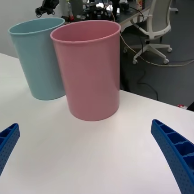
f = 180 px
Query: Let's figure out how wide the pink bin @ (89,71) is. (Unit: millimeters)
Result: That'd be about 144 millimeters.
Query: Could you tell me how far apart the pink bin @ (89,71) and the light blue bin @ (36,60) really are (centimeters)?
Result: It comes to 18.0 centimeters.
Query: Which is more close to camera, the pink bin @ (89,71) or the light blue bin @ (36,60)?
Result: the pink bin
